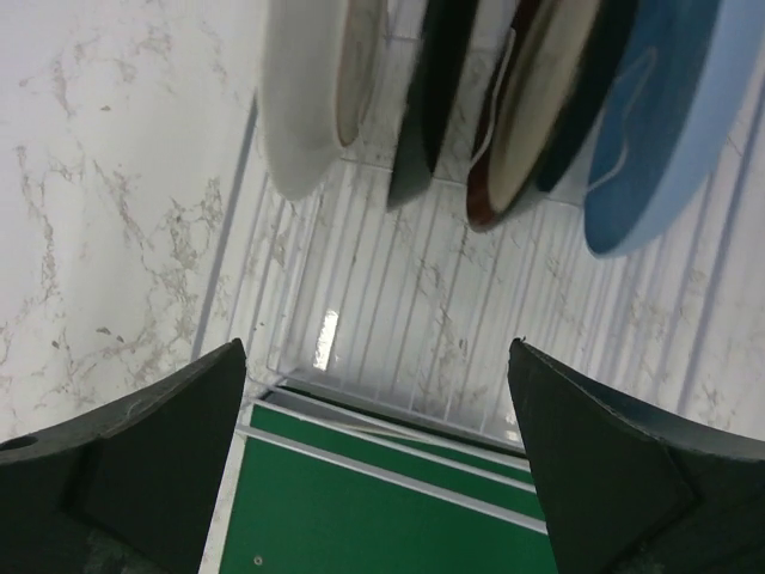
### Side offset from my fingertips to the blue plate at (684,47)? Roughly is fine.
right 18 cm

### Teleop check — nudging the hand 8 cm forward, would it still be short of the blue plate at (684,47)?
yes

